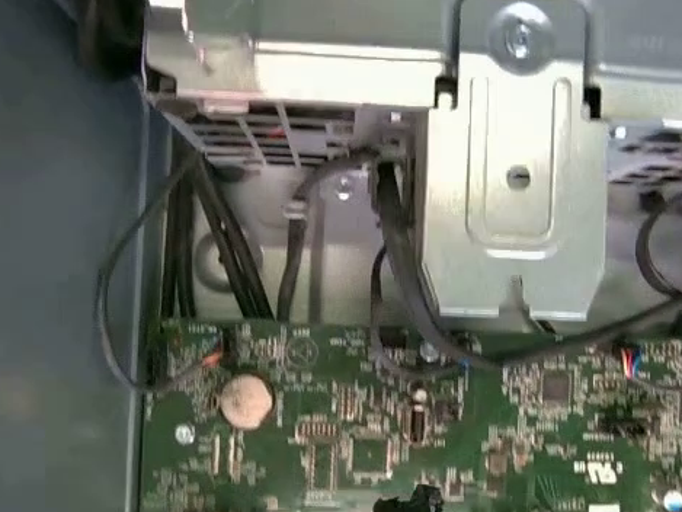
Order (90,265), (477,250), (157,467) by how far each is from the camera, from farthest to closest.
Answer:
1. (157,467)
2. (90,265)
3. (477,250)

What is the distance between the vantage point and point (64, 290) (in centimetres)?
16.3

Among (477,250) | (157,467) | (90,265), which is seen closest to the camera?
(477,250)

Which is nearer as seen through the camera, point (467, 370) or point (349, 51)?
point (349, 51)

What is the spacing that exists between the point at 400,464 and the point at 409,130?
0.133 m

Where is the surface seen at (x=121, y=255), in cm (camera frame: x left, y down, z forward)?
(7.6, 0.0, 20.3)

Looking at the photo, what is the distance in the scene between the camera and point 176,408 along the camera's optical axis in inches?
8.89

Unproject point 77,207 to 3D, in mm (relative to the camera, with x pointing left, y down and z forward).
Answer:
(76, -14, 170)

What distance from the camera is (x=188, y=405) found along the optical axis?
22.6cm

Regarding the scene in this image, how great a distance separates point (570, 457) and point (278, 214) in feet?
0.516

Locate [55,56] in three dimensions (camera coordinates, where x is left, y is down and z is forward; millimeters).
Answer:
(74, -52, 156)

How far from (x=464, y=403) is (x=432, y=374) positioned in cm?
1.8

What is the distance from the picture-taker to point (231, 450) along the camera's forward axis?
0.738 ft

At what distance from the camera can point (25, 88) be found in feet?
0.465

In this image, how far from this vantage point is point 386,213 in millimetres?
162

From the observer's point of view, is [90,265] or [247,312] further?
[247,312]

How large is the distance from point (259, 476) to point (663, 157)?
18.8 cm

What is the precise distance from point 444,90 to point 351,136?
0.132ft

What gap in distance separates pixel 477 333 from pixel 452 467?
0.055 metres

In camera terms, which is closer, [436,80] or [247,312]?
[436,80]

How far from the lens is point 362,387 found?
0.745 ft

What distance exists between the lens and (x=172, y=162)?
229mm

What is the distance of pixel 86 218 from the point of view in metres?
0.176
